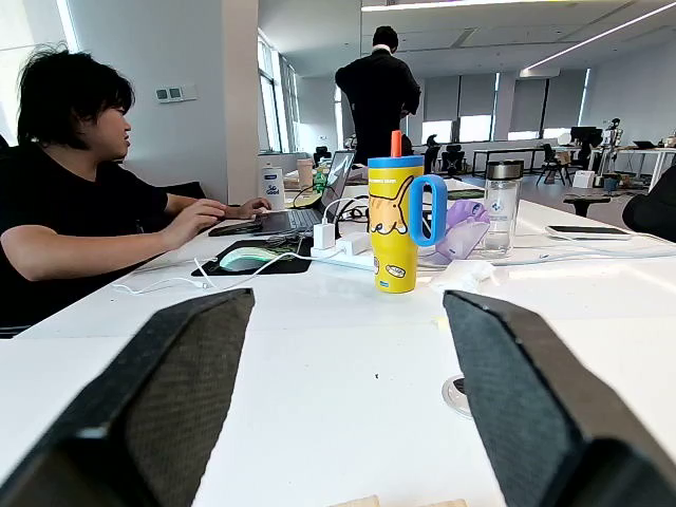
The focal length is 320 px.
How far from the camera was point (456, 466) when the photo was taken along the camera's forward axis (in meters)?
0.23

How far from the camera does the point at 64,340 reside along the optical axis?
434 mm

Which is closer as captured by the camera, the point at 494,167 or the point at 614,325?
the point at 614,325

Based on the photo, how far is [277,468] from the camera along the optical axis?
0.24m

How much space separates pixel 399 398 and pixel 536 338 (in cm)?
25.8

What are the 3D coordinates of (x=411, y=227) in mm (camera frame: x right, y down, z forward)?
(99, -72, 473)

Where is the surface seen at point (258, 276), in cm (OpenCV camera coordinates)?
(-17.1, 0.0, 63.2)

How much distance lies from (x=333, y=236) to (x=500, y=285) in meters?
0.34

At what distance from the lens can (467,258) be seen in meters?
0.65

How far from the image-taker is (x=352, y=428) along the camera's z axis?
270mm

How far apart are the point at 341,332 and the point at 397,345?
0.250ft

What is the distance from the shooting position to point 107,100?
774mm

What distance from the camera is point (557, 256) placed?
63.5 cm

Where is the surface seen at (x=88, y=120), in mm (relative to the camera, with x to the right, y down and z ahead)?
(-610, -370, 758)

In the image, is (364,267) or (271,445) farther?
(364,267)

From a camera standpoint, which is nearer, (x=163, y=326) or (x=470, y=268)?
(x=163, y=326)

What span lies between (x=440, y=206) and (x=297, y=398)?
0.30m

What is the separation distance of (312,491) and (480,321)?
0.21m

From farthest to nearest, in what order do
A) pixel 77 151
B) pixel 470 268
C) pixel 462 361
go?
pixel 77 151 → pixel 470 268 → pixel 462 361

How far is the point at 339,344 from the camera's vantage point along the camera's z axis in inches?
15.23

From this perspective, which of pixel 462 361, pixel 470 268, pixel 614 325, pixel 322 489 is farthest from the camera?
pixel 470 268

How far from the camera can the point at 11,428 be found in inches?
11.25

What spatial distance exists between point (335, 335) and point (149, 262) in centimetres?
62.0
